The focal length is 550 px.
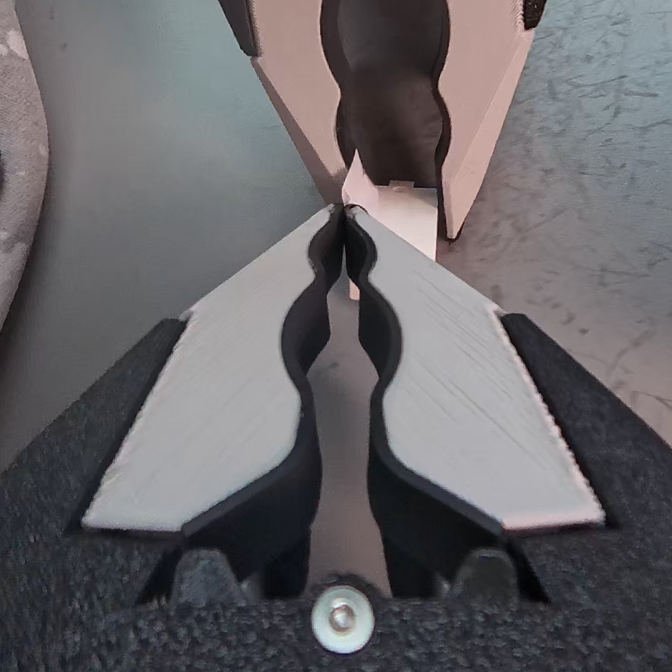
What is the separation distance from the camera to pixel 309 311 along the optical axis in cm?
10.0

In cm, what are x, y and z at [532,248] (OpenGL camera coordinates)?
(6.3, 3.0, -17.1)

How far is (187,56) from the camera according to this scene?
0.202m

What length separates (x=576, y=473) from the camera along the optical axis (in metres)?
0.072

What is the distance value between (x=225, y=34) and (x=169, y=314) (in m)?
0.112

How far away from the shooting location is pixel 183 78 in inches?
7.91

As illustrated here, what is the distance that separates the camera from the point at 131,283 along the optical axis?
19.3cm

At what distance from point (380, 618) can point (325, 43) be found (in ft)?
0.438

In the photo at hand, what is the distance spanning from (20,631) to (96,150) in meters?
0.185

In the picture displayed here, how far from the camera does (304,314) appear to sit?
9.9 centimetres

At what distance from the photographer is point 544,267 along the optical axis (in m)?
0.170

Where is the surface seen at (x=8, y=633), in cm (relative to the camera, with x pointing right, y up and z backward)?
(-3.2, -2.8, -5.9)

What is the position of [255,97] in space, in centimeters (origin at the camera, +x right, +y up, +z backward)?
(-3.0, 9.1, -19.5)

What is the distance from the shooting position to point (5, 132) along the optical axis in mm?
187

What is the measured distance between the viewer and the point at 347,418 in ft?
0.571
